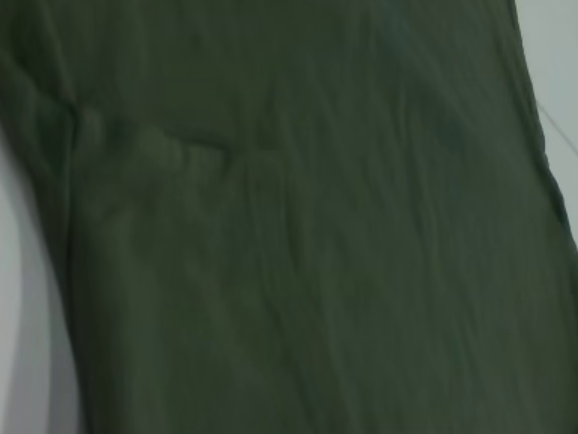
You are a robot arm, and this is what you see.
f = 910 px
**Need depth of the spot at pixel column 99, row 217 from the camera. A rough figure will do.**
~225 mm

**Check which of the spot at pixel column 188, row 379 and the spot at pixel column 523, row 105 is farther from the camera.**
the spot at pixel column 523, row 105

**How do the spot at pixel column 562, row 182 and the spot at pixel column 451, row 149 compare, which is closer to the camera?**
the spot at pixel column 451, row 149

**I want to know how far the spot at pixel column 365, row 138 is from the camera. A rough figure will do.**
~400 mm

